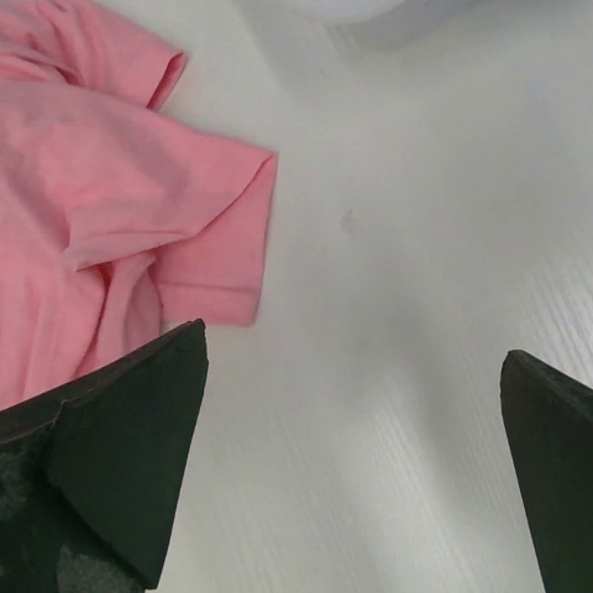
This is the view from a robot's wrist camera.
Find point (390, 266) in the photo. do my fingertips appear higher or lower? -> Lower.
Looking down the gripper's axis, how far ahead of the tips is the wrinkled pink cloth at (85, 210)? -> Approx. 168mm.
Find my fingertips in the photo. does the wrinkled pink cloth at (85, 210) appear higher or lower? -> Higher.
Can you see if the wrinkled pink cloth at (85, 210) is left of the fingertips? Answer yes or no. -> Yes
